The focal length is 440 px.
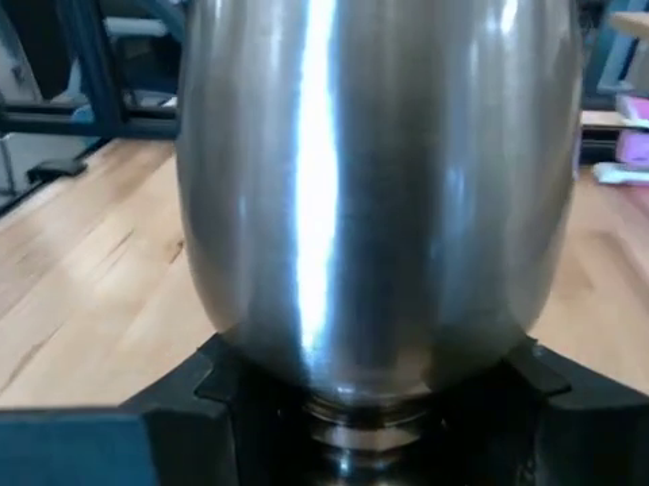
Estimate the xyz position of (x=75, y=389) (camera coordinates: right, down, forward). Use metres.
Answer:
(-0.146, 0.086, 0.251)

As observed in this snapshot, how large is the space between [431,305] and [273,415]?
0.134 feet

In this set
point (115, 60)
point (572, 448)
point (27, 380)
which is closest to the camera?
point (572, 448)

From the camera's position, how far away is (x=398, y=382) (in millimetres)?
65

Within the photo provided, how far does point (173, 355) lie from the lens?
27.4cm

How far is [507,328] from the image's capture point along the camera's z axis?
67mm

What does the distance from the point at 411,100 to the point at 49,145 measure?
2.098ft

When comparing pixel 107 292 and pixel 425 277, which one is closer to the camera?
pixel 425 277

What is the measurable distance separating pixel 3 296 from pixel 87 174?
207 mm

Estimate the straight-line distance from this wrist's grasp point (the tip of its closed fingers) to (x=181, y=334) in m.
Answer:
0.211

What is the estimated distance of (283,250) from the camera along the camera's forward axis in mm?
60

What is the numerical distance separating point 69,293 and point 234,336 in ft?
1.007

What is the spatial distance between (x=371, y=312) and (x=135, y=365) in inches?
9.81

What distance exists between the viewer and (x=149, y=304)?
0.312m

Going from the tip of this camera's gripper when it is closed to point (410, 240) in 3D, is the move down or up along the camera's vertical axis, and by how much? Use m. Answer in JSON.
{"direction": "up", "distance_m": 0.020}

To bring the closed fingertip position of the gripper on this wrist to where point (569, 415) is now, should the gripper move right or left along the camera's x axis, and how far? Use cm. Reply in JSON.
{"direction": "right", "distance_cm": 2.3}

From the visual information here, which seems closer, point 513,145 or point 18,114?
point 513,145

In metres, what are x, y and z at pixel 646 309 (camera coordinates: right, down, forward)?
(0.227, 0.047, 0.315)

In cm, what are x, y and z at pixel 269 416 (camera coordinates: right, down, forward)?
(-1.0, 3.2, 8.1)

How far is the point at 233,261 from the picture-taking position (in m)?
0.064

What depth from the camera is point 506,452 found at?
0.069 metres

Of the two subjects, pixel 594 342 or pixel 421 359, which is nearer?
pixel 421 359

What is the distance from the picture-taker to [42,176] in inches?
18.80

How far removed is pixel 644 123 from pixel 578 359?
253 millimetres

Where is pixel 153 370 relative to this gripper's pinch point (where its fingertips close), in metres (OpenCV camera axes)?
(-0.111, 0.059, 0.155)

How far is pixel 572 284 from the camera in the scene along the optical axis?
1.112ft

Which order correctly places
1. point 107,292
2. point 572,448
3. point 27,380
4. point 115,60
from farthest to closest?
point 115,60 > point 107,292 > point 27,380 > point 572,448
